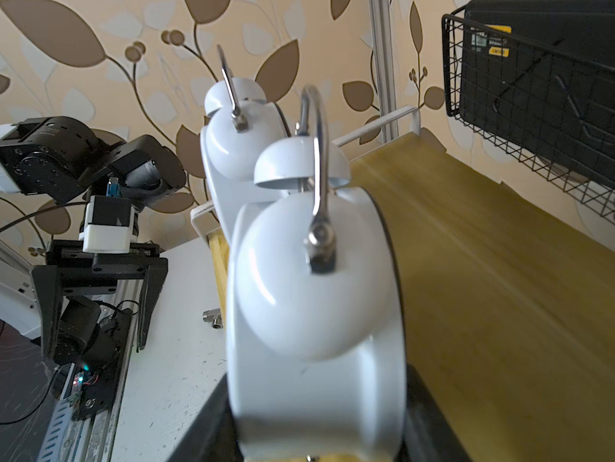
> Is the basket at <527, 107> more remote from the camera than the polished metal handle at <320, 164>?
Yes
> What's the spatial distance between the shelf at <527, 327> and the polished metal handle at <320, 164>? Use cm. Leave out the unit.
13.1
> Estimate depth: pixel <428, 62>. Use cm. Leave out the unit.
58.3
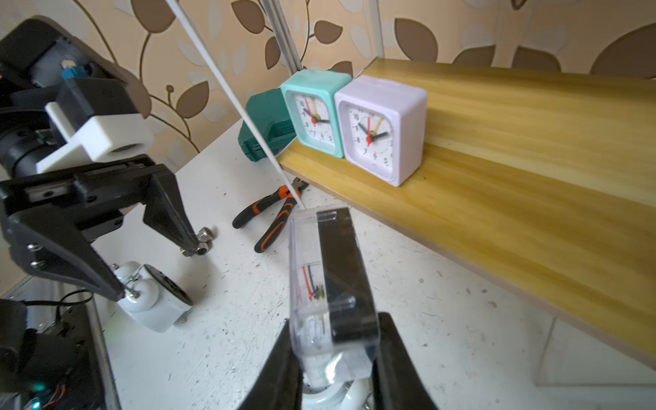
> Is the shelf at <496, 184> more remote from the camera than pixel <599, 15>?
No
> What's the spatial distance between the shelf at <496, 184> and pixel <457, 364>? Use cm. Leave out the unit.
18.5
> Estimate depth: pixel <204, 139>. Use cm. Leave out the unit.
67.9
